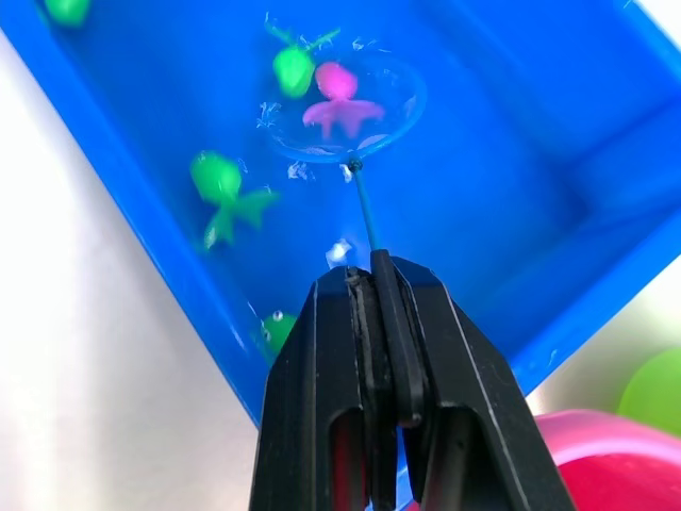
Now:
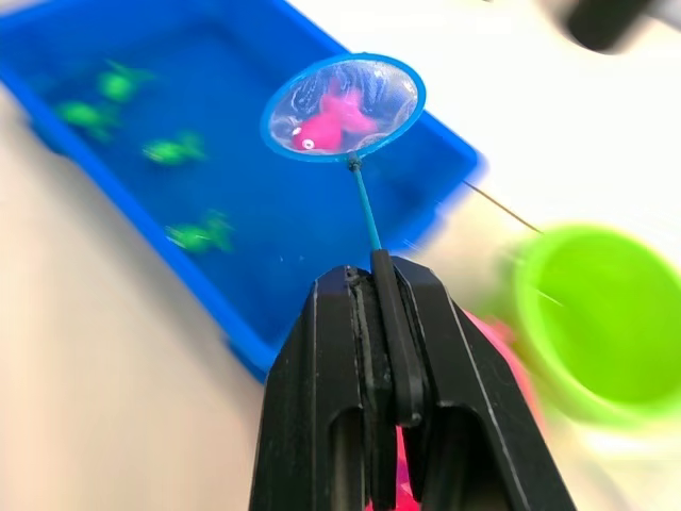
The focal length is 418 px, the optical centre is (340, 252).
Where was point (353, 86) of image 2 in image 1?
out of view
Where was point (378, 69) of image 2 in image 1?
out of view
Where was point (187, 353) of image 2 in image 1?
[160, 357]
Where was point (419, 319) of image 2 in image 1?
on the gripper
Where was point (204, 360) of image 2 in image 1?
[185, 371]
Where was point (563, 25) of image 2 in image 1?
out of view
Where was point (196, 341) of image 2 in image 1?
[176, 339]
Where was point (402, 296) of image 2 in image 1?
on the gripper
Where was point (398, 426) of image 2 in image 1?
on the gripper
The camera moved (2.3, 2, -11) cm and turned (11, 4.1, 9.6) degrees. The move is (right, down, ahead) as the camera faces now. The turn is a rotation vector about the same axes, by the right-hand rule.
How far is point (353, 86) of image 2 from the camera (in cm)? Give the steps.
Same point in image 1: out of view, so can't triangulate
Depth: about 21.1 cm
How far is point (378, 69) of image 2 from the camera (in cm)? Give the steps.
Same point in image 1: out of view, so can't triangulate
Depth: about 20.3 cm
